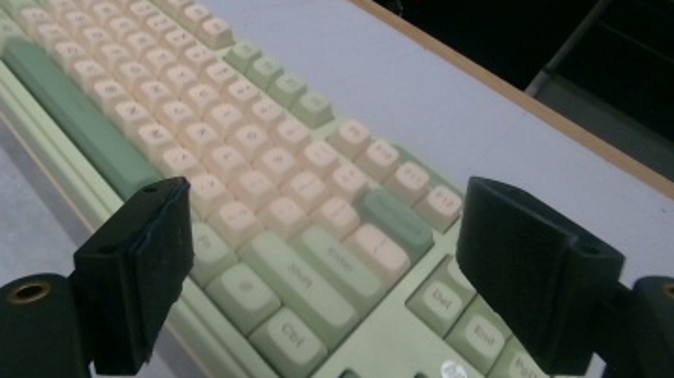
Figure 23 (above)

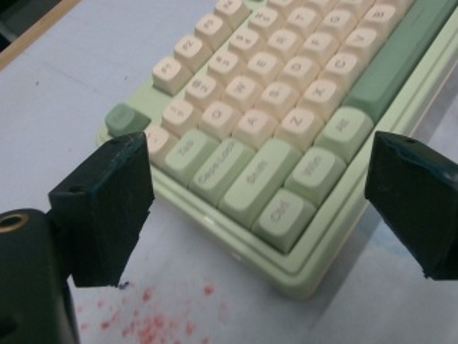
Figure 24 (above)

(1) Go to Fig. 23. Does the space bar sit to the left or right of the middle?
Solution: left
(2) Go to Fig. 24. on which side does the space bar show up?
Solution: right
